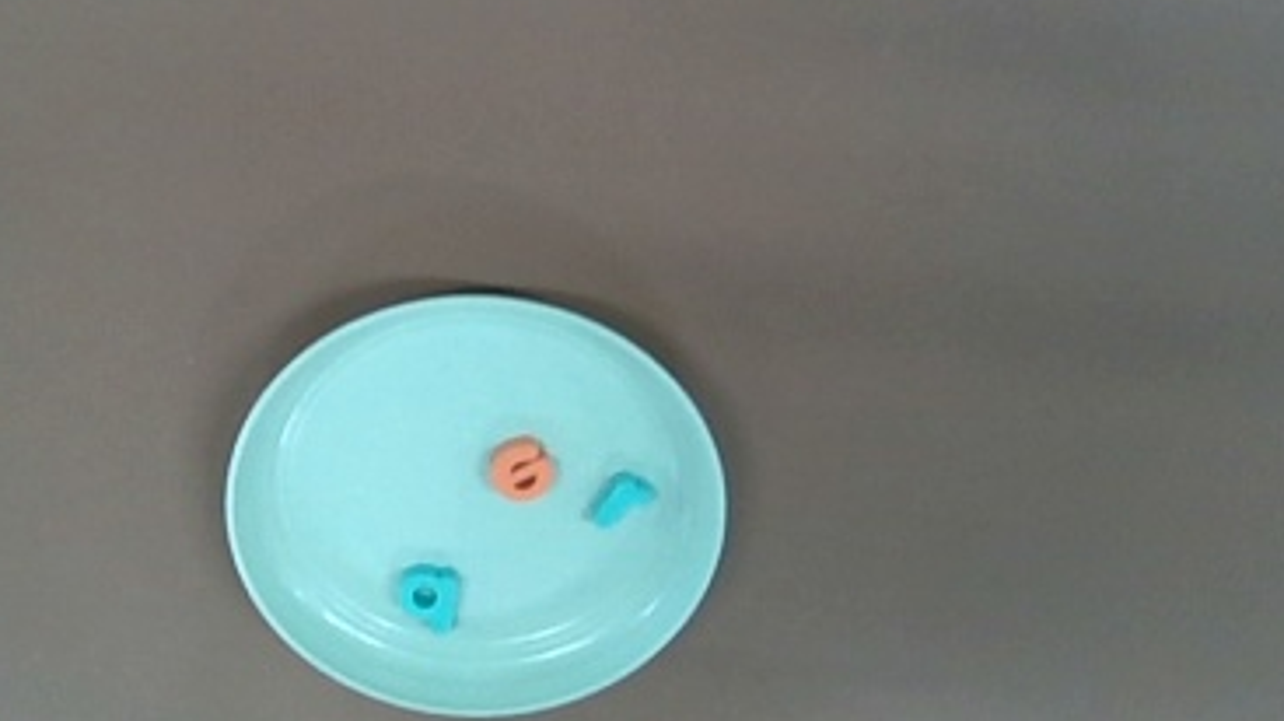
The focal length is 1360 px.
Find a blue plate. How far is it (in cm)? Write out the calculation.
Location: (453, 596)
Endpoints: (229, 505), (722, 505)
Apparent size = 722 - 229 = 493 px
True size ≈ 19.7 cm
Depth = focal length × true size / apparent size = 1360 × 19.7 / 493 = 54.3 cm
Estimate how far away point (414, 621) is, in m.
0.580
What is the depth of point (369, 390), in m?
0.535
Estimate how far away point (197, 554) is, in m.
0.579
